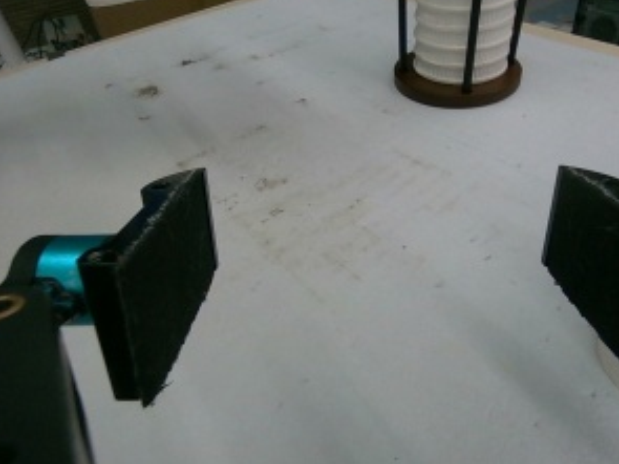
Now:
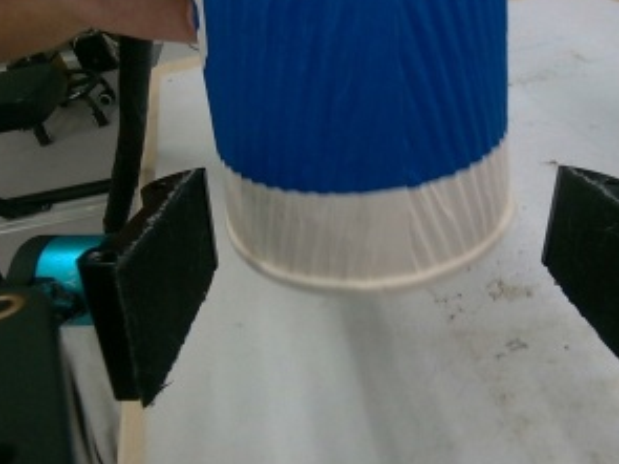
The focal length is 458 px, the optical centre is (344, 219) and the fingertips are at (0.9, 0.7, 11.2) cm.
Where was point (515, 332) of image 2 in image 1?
[275, 205]
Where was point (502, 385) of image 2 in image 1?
[266, 235]
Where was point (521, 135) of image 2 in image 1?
[279, 87]
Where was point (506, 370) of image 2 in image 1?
[269, 227]
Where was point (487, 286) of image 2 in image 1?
[255, 184]
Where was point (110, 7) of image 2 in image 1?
out of view
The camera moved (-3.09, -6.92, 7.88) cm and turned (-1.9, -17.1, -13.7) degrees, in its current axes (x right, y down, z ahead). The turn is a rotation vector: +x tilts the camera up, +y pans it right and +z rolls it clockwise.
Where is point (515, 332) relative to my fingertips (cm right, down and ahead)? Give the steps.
In image 1: (275, 205)
Lens distortion: small
Without the rotation = (275, 205) rotated by (1.9, 17.1, 13.7) degrees = (419, 190)
Shift in y = 190 - 332 = -142 px
Pixels from centre = 190 - 219 = -29 px
Depth = (focal length * move down - pixels from centre * move ahead) / shift = (458 * (-6.92) - (-29) * 7.88) / (-142) = (-3169.36 - (-228.52)) / (-142) = -2940.84 / (-142) = 20.7 cm
Right of the camera = (x - centre x) * depth / focal length = (515 - 344) * 20.7 / 458 = 7.7 cm
Down from the camera = (y - centre y) * depth / focal length = (332 - 219) * 20.7 / 458 = 5.1 cm
From the fingertips = (right, down, depth) - fingertips = (7.7, 5.1, 20.7) - (0.9, 0.7, 11.2) = (6.8, 4.4, 9.5) cm
If I closed now, would that point be between the fingertips? no
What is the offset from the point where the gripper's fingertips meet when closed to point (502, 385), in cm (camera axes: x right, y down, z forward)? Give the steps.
In image 1: (266, 235)
Lens distortion: small
Without the rotation = (266, 235) rotated by (1.9, 17.1, 13.7) degrees = (403, 217)
Shift in y = 217 - 385 = -168 px
Pixels from centre = 217 - 219 = -2 px
Depth = (focal length * move down - pixels from centre * move ahead) / shift = (458 * (-6.92) - (-2) * 7.88) / (-168) = (-3169.36 - (-15.76)) / (-168) = -3153.6 / (-168) = 18.8 cm
Right of the camera = (x - centre x) * depth / focal length = (502 - 344) * 18.8 / 458 = 6.5 cm
Down from the camera = (y - centre y) * depth / focal length = (385 - 219) * 18.8 / 458 = 6.8 cm
From the fingertips = (right, down, depth) - fingertips = (6.5, 6.8, 18.8) - (0.9, 0.7, 11.2) = (5.6, 6.1, 7.6) cm
If I closed now, would that point be between the fingertips? no
